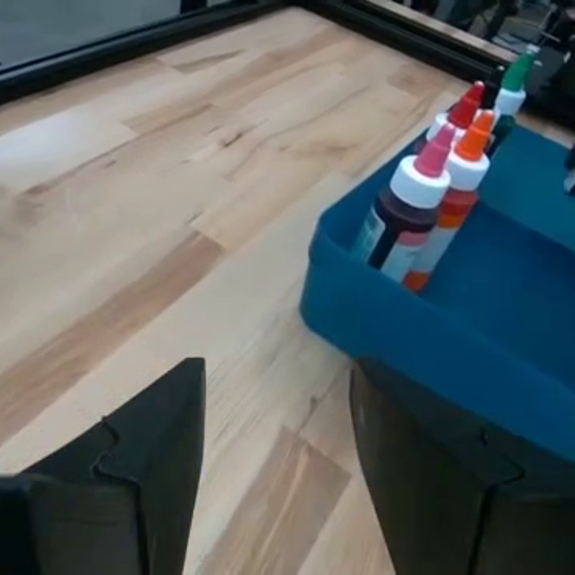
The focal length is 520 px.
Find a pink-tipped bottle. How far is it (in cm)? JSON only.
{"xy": [400, 222], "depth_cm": 26.7}
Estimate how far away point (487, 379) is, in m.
0.240
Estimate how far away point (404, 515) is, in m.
0.079
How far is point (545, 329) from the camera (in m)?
0.343
